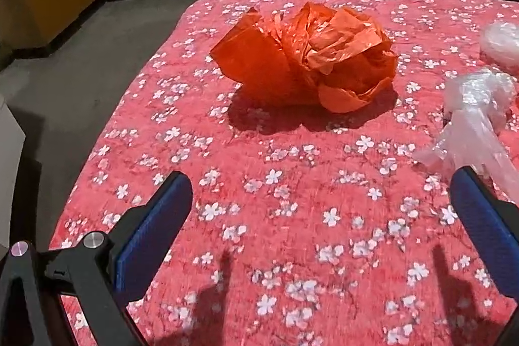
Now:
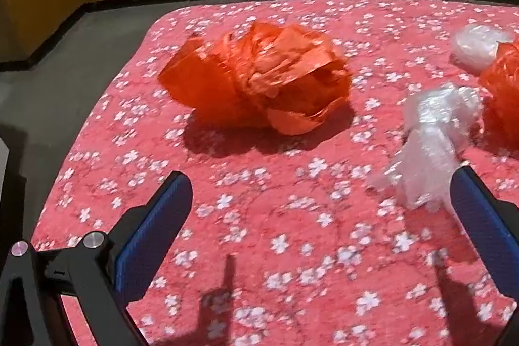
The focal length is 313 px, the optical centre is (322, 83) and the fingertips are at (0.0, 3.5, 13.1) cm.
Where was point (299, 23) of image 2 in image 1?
[343, 7]
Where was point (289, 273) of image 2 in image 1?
[341, 245]
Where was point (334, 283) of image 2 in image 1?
[385, 255]
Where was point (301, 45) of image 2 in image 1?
[353, 26]
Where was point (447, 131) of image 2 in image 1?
[488, 112]
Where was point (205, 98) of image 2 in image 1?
[259, 73]
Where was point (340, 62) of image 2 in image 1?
[388, 44]
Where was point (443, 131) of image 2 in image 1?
[483, 111]
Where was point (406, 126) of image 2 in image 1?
[446, 108]
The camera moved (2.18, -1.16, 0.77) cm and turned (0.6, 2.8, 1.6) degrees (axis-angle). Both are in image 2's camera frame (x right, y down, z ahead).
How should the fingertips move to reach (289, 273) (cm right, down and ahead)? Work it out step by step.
Same point in image 1: (341, 245)
Lens distortion: too large to triangulate
Depth by eye ≈ 13.5 cm
Right of the camera ≈ -1.7 cm
Down from the camera ≈ 9.5 cm
From the fingertips = (right, down, depth) − fingertips = (-1.7, 9.5, 13.5) − (0.0, 3.5, 13.1) = (-1.7, 6.0, 0.4) cm
Between the fingers? no
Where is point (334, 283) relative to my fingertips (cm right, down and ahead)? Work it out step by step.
Same point in image 1: (385, 255)
Lens distortion: too large to triangulate
Depth by eye ≈ 13.1 cm
Right of the camera ≈ 0.6 cm
Down from the camera ≈ 9.9 cm
From the fingertips = (right, down, depth) − fingertips = (0.6, 9.9, 13.1) − (0.0, 3.5, 13.1) = (0.6, 6.4, 0.0) cm
Between the fingers? no
